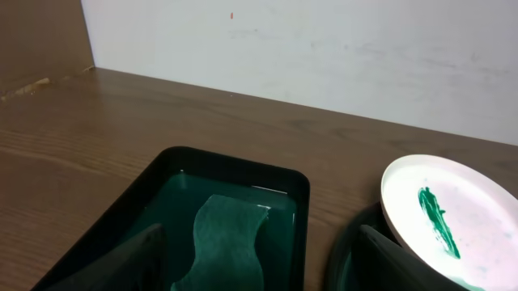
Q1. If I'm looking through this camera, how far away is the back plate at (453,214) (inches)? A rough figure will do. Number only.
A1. 12

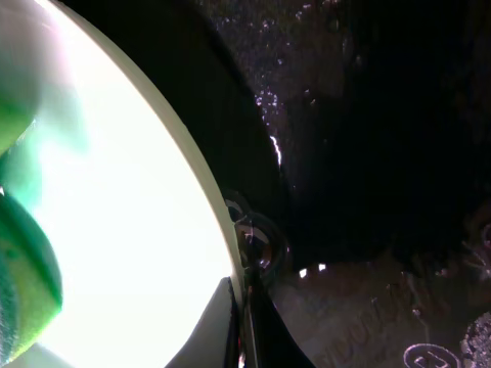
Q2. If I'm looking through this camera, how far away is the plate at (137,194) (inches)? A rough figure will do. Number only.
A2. 4

